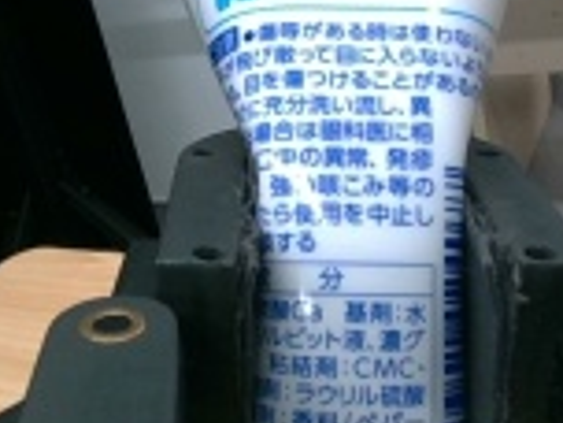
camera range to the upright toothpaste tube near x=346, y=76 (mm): 89
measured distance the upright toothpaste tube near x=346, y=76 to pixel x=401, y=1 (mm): 11
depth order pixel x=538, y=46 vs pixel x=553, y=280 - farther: pixel x=538, y=46
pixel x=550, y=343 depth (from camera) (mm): 77
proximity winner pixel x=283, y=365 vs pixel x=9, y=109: pixel x=283, y=365
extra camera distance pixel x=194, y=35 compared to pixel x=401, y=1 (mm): 1437
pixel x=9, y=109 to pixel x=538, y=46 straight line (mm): 912
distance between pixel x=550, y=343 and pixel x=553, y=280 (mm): 7
